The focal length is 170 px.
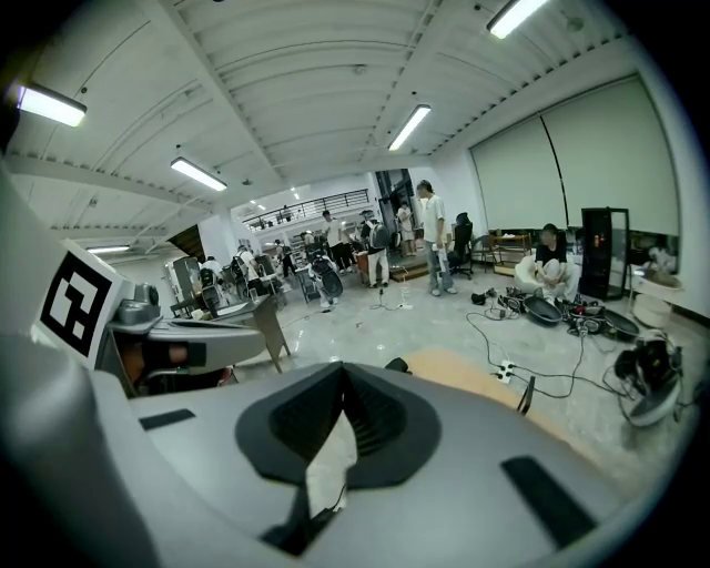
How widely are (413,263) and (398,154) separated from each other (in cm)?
251.3

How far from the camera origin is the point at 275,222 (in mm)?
4535

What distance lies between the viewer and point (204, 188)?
7.224 feet

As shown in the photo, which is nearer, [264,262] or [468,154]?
[468,154]

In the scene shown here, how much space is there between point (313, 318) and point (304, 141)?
9.139 ft

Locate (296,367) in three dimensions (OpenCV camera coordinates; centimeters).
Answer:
(-51.3, 83.3, 153.3)

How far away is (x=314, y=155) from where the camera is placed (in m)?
2.492

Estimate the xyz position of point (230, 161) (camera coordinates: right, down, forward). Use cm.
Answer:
(-176.6, -183.8, 186.7)

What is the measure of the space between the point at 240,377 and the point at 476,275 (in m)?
3.749

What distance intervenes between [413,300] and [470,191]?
2695 mm

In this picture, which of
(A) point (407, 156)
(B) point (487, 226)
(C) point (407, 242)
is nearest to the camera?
(B) point (487, 226)

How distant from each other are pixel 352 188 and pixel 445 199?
2592mm

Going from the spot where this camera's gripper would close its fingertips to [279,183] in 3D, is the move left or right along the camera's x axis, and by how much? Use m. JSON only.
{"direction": "left", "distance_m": 1.438}

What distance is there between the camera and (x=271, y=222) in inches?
173.70

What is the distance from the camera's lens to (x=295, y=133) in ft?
5.994

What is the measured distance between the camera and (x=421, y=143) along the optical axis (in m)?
2.721

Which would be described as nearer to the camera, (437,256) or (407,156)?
(437,256)

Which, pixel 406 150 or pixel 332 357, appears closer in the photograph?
pixel 332 357

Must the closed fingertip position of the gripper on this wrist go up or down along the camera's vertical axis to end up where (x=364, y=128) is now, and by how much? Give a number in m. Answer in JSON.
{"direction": "up", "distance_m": 2.462}

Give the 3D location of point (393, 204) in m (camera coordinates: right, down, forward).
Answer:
(1.405, -2.489, 4.878)

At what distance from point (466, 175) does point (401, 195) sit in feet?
7.482

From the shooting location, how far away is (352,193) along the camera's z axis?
458.5 cm

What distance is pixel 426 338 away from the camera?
1.487m

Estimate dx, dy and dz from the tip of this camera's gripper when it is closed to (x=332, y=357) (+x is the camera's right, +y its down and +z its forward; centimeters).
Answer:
(-15.3, 67.9, 147.6)

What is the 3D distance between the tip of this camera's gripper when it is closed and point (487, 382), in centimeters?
72.8

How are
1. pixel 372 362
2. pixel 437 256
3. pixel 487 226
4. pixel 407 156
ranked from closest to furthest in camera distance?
pixel 372 362
pixel 437 256
pixel 487 226
pixel 407 156

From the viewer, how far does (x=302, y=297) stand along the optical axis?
3895 millimetres
